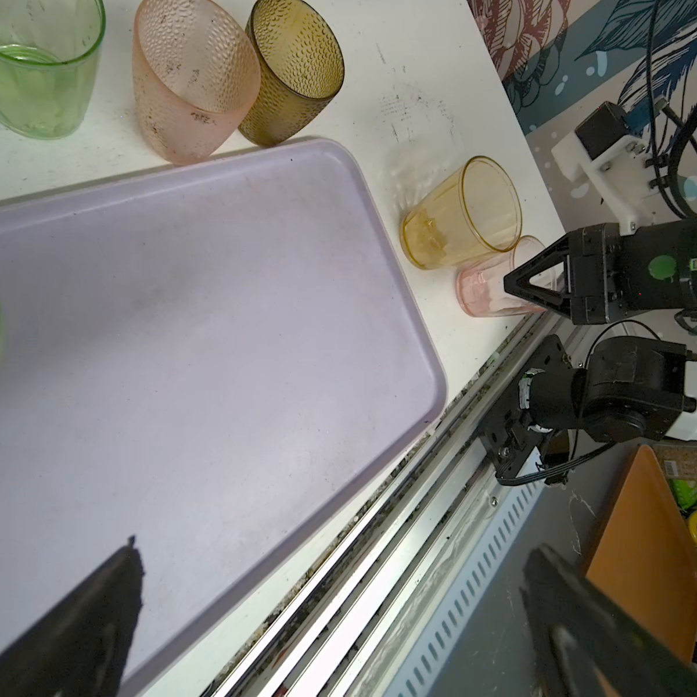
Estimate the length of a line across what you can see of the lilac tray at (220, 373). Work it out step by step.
Real size ≈ 27.3 cm
Opposite edges: (20, 202), (250, 590)
Apparent size = sqrt((250 - 20)^2 + (590 - 202)^2) = 451 px
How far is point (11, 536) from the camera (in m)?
0.21
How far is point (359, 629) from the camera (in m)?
0.32
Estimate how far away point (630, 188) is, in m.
0.29
